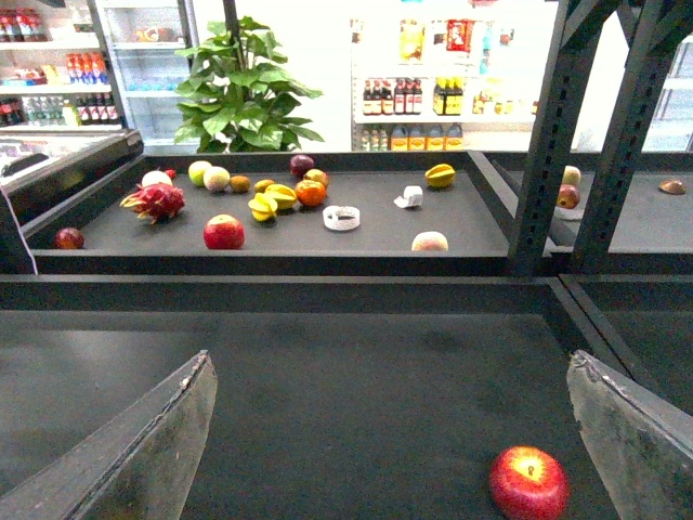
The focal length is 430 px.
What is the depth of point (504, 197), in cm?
113.1
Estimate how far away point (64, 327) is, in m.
0.80
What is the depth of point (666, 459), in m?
0.07
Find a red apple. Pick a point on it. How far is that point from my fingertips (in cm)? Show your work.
Where the fingertips would meet: at (381, 361), depth: about 10.0 cm
Red apple: at (224, 230), depth: about 100.2 cm
Ahead = object depth - fingertip depth = 100.2 - 10.0 = 90.2 cm
Right of the fingertips: about -29.3 cm
Down from the fingertips: about -10.3 cm
Distance = sqrt(ahead^2 + right^2 + down^2) = sqrt(90.2^2 + (-29.3)^2 + (-10.3)^2) = 95.4 cm
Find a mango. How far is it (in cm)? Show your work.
Location: (430, 242)
Opposite edges: (412, 241), (446, 240)
Span in pixels = sqrt((446 - 412)^2 + (241 - 240)^2) = 34 px
True span: about 7.4 cm
Depth = focal length * true span / span in pixels = 430 * 7.4 / 34 = 93.6 cm
